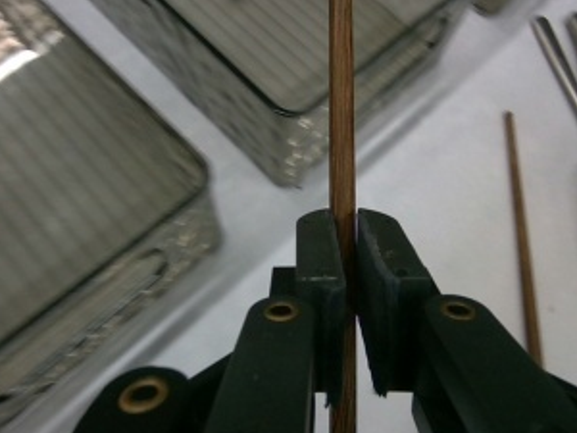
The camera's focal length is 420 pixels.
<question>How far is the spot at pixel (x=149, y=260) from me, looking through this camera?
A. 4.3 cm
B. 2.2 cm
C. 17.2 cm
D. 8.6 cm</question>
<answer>C</answer>
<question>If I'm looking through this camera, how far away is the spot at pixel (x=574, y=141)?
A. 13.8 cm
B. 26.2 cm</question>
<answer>B</answer>
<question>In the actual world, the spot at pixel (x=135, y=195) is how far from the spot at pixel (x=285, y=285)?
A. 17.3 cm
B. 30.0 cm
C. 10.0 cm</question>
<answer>A</answer>
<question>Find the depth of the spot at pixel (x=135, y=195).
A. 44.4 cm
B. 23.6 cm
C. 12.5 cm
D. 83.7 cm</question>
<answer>B</answer>
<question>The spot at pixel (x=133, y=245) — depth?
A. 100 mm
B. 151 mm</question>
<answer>B</answer>
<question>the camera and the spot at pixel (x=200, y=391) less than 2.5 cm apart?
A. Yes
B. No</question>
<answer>B</answer>
